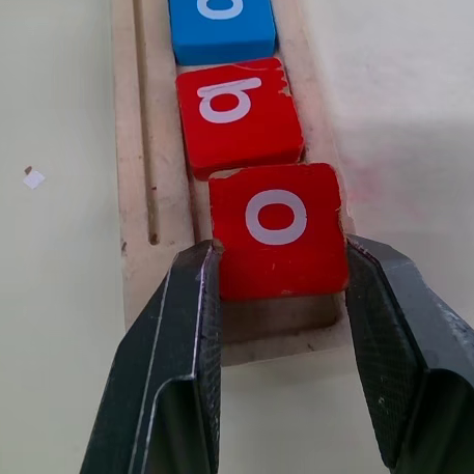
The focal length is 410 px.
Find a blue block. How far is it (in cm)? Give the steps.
Pixel: (221, 17)
Edges: (172, 21), (272, 17)
Size in the image = sqrt((272 - 172)**2 + (21 - 17)**2) = 100 px
True size ~ 3.2 cm
Distance from the camera = focal length * true size / size in the image = 410 * 3.2 / 100 = 13.1 cm
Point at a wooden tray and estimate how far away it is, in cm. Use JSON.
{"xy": [163, 203], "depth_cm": 11.2}
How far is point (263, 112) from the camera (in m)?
0.115
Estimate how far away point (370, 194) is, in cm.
12.0
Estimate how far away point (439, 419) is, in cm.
6.0
